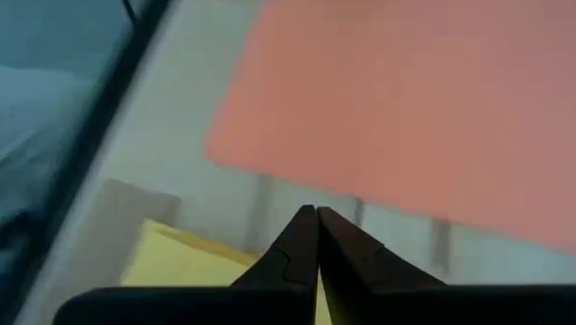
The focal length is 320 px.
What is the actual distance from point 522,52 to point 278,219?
0.177m

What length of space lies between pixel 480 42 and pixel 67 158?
24.8 centimetres

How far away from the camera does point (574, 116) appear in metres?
0.176

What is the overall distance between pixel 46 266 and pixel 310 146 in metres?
0.145

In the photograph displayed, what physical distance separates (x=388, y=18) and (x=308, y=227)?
166 mm

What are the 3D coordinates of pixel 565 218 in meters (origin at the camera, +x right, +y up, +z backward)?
(0.142, -0.029, -0.159)

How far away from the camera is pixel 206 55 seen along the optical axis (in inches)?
7.62

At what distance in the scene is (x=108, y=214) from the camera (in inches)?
6.37

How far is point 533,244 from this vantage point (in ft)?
0.510

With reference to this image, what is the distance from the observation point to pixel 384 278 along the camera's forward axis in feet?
0.194

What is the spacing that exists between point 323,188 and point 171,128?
0.090m

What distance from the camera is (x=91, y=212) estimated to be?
0.162 m

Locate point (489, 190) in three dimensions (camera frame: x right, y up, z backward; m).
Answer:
(0.105, -0.015, -0.163)

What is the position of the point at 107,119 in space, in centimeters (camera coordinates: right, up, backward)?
(-10.2, 2.4, -17.9)

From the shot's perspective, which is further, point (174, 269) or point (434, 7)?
point (434, 7)

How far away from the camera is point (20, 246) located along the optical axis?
0.514ft

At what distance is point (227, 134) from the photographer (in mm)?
177

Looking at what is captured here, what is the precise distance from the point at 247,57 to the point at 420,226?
13.6 centimetres

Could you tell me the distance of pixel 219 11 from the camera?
205mm

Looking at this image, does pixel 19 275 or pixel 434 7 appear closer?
pixel 19 275
